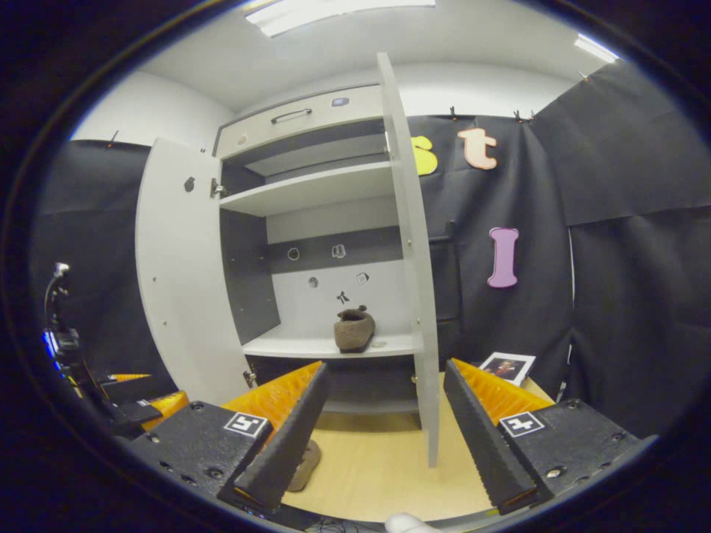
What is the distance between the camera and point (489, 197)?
0.890 metres

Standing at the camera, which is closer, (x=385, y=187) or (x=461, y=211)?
(x=385, y=187)

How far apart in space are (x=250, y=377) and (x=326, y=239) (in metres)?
0.545

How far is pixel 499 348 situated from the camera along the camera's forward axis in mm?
867

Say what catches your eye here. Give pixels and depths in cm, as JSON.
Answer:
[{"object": "shelf", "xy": [324, 345], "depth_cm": 56.5}]

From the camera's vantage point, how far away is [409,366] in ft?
2.275

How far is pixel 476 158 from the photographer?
0.890m

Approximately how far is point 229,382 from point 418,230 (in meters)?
0.568

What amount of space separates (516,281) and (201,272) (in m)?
1.129

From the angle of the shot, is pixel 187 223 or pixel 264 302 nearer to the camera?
pixel 187 223

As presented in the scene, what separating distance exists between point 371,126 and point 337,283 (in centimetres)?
55.6

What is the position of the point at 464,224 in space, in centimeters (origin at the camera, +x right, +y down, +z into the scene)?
(46.1, -20.7, 91.2)

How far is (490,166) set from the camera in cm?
87.3

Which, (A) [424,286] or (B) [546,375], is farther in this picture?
(B) [546,375]

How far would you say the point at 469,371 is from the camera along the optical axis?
0.113 meters

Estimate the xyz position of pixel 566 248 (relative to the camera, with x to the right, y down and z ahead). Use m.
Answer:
(0.955, -0.105, 0.750)

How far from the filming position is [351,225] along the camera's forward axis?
77.3cm

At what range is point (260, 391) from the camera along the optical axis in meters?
0.100
